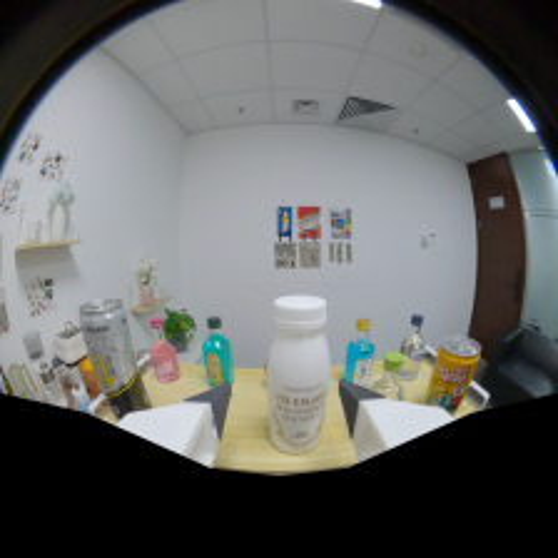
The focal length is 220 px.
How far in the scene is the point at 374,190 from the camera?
6.114 ft

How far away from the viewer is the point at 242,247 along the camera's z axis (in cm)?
195.5

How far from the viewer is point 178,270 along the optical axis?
1.93 metres

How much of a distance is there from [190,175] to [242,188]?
57.3cm

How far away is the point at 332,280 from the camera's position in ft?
6.51

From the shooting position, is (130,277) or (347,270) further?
(347,270)

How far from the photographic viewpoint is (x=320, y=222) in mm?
1917

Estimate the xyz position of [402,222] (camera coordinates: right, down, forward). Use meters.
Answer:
(1.247, -0.584, 1.899)

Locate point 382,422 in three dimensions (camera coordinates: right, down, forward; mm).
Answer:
(43, 60, 69)

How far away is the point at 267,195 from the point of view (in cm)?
188.9

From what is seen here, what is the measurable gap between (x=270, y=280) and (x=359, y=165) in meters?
1.45

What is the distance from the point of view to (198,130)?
1762 millimetres

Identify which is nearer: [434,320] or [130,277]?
[130,277]

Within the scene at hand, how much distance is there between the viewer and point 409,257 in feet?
6.38

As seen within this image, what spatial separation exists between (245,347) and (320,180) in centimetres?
177.5

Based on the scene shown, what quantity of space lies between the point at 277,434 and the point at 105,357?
172 millimetres

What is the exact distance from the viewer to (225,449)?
160mm

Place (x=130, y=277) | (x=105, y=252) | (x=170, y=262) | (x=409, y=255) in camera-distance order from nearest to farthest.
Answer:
(x=105, y=252) → (x=130, y=277) → (x=170, y=262) → (x=409, y=255)

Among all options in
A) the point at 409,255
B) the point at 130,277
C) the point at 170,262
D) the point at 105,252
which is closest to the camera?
the point at 105,252

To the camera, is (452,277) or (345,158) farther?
(452,277)

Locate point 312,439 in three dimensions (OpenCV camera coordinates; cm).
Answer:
(3.0, 14.4, 15.6)

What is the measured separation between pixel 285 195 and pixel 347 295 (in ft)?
3.61

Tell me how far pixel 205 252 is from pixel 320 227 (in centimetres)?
108.9
